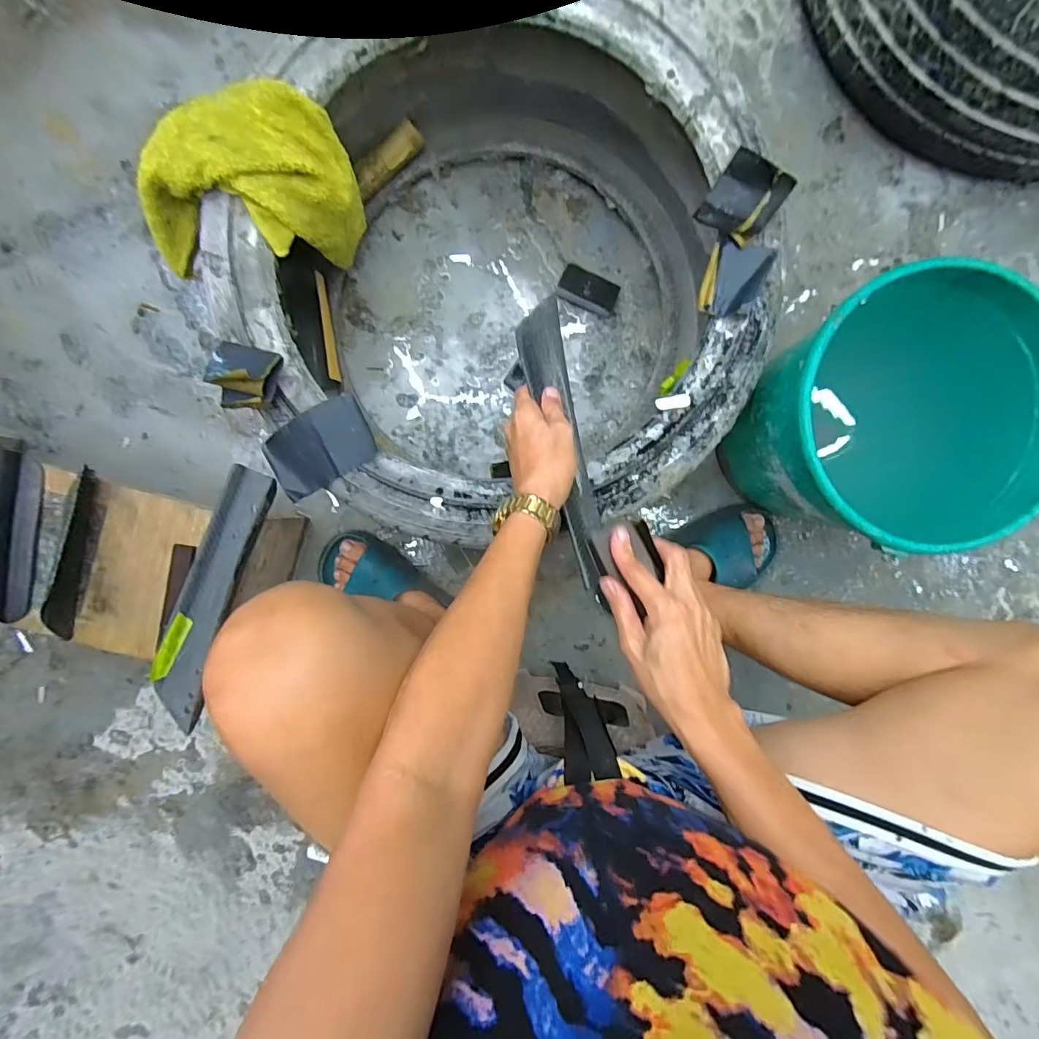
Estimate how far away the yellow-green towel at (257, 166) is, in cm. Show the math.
Edge pixels: (135, 181), (358, 182)
Physical span ≈ 23.4 cm
Apparent span = √((358 − 135)² + (182 − 181)²) = 223 px
Focal length ≈ 490 px
Distance from the camera = focal length × physical span / apparent span = 490 × 23.4 / 223 = 51.4 cm
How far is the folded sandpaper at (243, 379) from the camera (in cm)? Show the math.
Edge pixels: (205, 366), (282, 366)
Physical span ≈ 7.4 cm
Apparent span = 282 − 205 = 77 px
Distance from the camera = focal length × physical span / apparent span = 490 × 7.4 / 77 = 47.1 cm
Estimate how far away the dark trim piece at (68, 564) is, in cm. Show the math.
Edge pixels: (97, 477), (54, 634)
Physical span ≈ 17.4 cm
Apparent span = √((97 − 54)² + (634 − 477)²) = 163 px
Distance from the camera = focal length × physical span / apparent span = 490 × 17.4 / 163 = 52.3 cm
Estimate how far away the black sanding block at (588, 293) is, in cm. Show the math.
Edge pixels: (560, 277), (617, 305)
Physical span ≈ 9.1 cm
Apparent span = √((617 − 560)² + (305 − 277)²) = 64 px
Distance from the camera = focal length × physical span / apparent span = 490 × 9.1 / 64 = 69.7 cm
